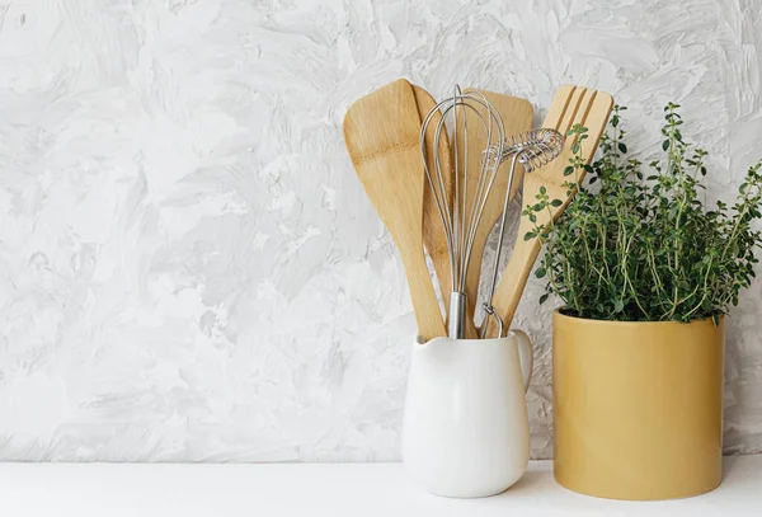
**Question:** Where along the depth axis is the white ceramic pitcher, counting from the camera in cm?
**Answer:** It's about 94.2 cm away.

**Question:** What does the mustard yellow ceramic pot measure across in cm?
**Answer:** Around 13.1 cm across.

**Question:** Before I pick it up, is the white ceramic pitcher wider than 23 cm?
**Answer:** No.

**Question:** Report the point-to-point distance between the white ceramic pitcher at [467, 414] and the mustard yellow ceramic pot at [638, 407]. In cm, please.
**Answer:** Best guess: 12.6 cm.

